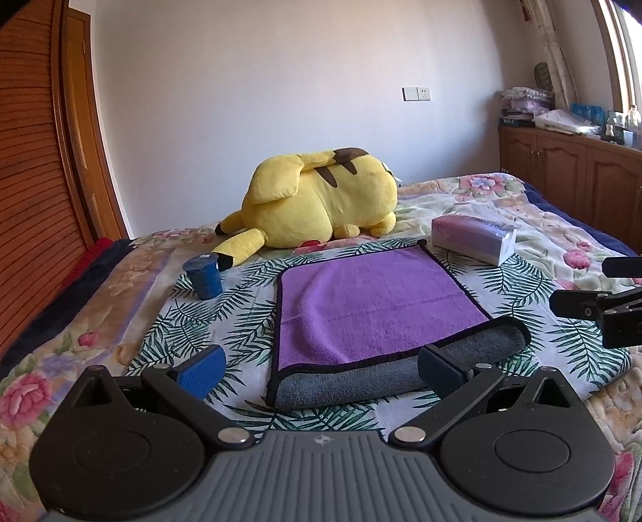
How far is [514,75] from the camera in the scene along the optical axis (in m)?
1.321

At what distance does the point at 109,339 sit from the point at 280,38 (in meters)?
1.613

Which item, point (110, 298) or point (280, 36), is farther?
point (280, 36)

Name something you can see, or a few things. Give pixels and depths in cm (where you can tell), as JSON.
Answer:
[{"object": "yellow plush toy", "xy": [321, 201], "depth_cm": 66.9}, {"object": "purple towel", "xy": [373, 301], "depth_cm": 41.8}, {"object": "tissue pack", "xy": [474, 239], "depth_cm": 47.9}, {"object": "grey underside", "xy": [361, 382], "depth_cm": 27.8}, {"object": "small blue cup", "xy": [204, 275], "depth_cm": 47.2}, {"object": "wooden wardrobe", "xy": [36, 201]}]

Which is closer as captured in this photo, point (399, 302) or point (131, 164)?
point (399, 302)

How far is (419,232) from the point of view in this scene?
2.232 ft

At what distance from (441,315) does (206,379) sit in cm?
32.2

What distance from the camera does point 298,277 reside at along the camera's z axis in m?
0.514

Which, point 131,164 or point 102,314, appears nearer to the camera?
point 102,314

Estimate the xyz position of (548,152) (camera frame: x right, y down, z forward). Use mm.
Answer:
(1173, -655, 1131)

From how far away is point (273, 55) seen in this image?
1261 millimetres

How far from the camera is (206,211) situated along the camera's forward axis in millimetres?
1643

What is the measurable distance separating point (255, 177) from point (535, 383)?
645 mm

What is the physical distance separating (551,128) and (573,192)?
14.12 inches

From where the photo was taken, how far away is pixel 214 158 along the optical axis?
1.502 metres

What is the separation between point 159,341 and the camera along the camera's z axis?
39.6cm

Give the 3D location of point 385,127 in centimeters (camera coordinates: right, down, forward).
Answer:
(34.4, -84.2, 150.5)

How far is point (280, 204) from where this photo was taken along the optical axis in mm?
636
